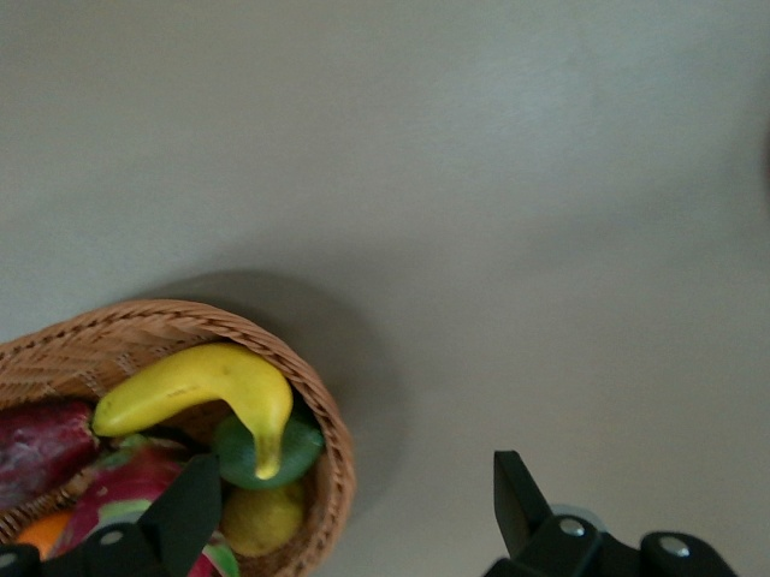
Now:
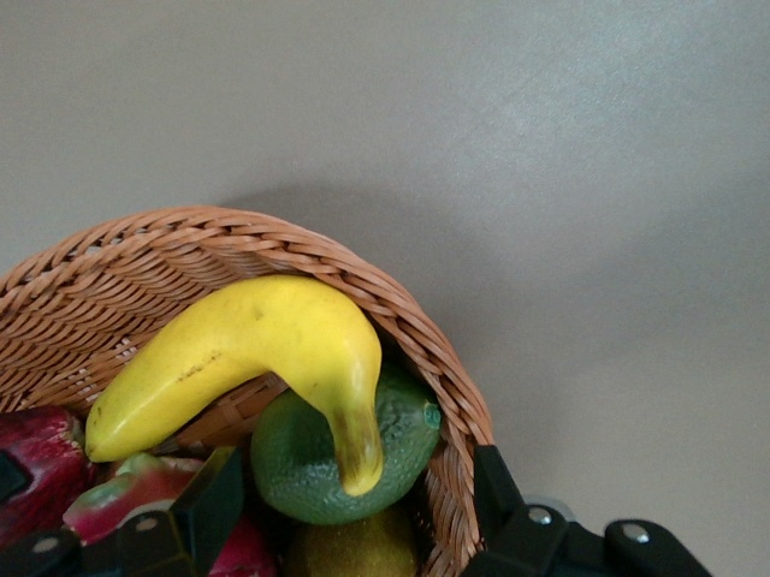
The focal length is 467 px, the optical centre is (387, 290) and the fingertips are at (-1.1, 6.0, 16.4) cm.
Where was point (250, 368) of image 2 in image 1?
[215, 397]
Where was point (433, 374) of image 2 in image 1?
[320, 416]
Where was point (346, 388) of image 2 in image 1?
[266, 424]
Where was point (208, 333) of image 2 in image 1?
[192, 373]
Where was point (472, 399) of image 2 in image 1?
[340, 432]
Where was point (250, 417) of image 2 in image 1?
[211, 415]
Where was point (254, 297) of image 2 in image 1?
[224, 359]
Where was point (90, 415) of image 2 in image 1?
[100, 404]
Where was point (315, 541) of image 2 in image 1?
[244, 496]
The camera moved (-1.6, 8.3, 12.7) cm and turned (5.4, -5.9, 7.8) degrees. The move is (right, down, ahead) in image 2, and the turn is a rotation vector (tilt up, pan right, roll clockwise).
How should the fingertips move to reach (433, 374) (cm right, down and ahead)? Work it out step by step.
In image 1: (320, 416)
Lens distortion: small
Corrected for the turn = (320, 416) rotated by (-5.4, 5.9, -7.8) degrees = (388, 468)
Disparity in y = 468 - 374 = 94 px
Pixels from centre = 468 - 290 = 178 px
Depth = (focal length * move down - pixels from centre * move ahead) / disparity = (467 * 8.3 - 178 * 12.7) / 94 = (3876.1 - 2260.6) / 94 = 1615.5 / 94 = 17.2 cm
Right of the camera = (x - centre x) * depth / focal length = (433 - 387) * 17.2 / 467 = 1.7 cm
Down from the camera = (y - centre y) * depth / focal length = (374 - 290) * 17.2 / 467 = 3.1 cm
From the fingertips = (right, down, depth) - fingertips = (1.7, 3.1, 17.2) - (-1.1, 6.0, 16.4) = (2.8, -2.9, 0.8) cm
Between the fingers? no
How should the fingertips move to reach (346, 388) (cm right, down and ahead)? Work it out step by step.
In image 1: (266, 424)
Lens distortion: small
Corrected for the turn = (266, 424) rotated by (-5.4, 5.9, -7.8) degrees = (335, 482)
Disparity in y = 482 - 388 = 94 px
Pixels from centre = 482 - 290 = 192 px
Depth = (focal length * move down - pixels from centre * move ahead) / disparity = (467 * 8.3 - 192 * 12.7) / 94 = (3876.1 - 2438.4) / 94 = 1437.7 / 94 = 15.3 cm
Right of the camera = (x - centre x) * depth / focal length = (346 - 387) * 15.3 / 467 = -1.3 cm
Down from the camera = (y - centre y) * depth / focal length = (388 - 290) * 15.3 / 467 = 3.2 cm
From the fingertips = (right, down, depth) - fingertips = (-1.3, 3.2, 15.3) - (-1.1, 6.0, 16.4) = (-0.2, -2.8, -1.1) cm
Between the fingers? no
